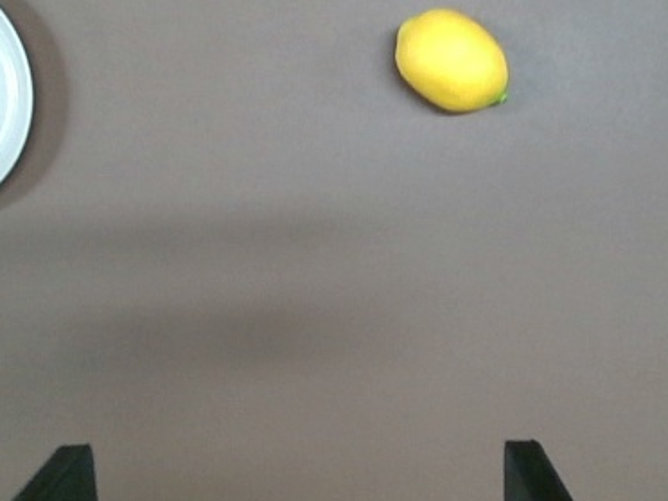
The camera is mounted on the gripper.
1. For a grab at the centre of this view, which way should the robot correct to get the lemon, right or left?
right
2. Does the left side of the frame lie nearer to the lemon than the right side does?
no
